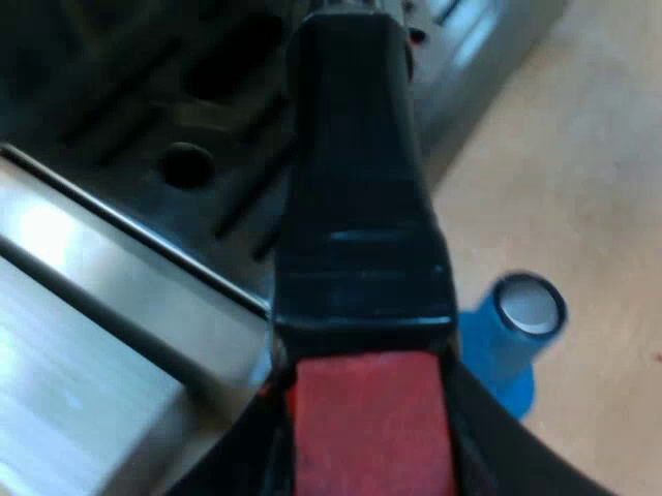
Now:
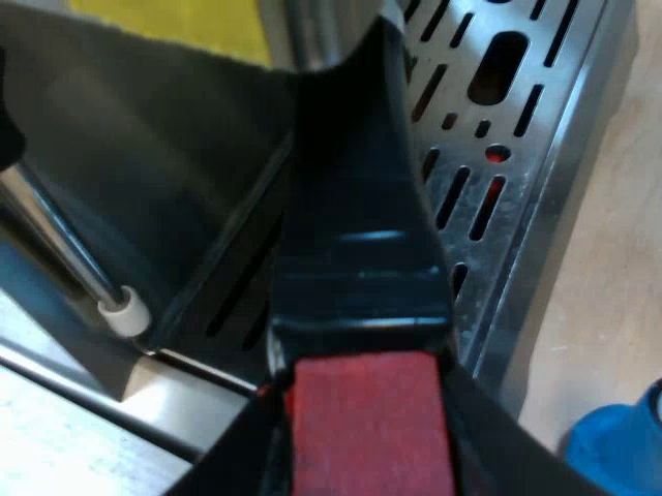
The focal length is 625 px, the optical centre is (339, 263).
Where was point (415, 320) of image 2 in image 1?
moved
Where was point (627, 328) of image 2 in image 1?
[498, 247]
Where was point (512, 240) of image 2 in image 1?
hidden
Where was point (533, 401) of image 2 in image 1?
hidden
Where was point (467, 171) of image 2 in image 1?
hidden
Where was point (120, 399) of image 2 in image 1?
out of view
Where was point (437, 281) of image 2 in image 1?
on the gripper
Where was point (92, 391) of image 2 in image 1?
out of view
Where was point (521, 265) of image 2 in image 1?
hidden
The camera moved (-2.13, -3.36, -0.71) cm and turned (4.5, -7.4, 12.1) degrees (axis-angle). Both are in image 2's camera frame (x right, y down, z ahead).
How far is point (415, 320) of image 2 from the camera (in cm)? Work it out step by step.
In image 1: it moved, so can't triangulate
Depth by eye: about 8.7 cm
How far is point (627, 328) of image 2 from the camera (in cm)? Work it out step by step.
In image 1: (498, 247)
Lens distortion: small
Without the rotation = (498, 247) rotated by (-4.5, 7.4, -12.1) degrees = (585, 253)
Parallax in y = 253 - 328 = -75 px
Pixels from centre = 253 - 263 = -10 px
Depth = (focal length * move down - pixels from centre * move ahead) / parallax = (625 * (-3.36) - (-10) * (-0.71)) / (-75) = (-2100 - 7.1) / (-75) = -2107.1 / (-75) = 28.1 cm
